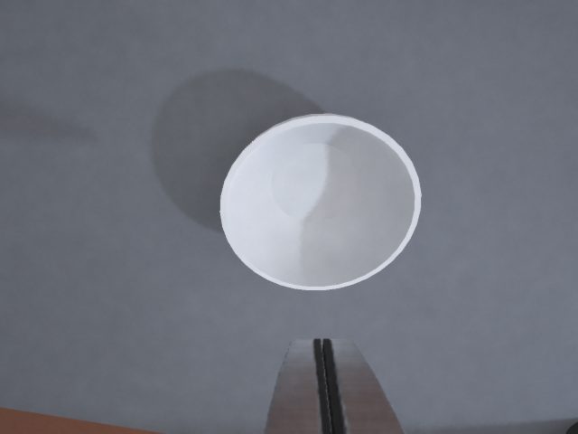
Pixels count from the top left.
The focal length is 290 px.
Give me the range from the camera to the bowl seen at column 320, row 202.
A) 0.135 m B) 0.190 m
B) 0.190 m
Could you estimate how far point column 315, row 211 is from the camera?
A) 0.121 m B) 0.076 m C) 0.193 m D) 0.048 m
C) 0.193 m
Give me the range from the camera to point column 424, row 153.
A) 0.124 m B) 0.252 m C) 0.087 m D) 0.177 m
D) 0.177 m
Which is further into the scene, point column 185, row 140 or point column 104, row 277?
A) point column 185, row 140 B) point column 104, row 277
B) point column 104, row 277
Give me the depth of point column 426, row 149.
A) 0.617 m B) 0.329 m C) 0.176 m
C) 0.176 m
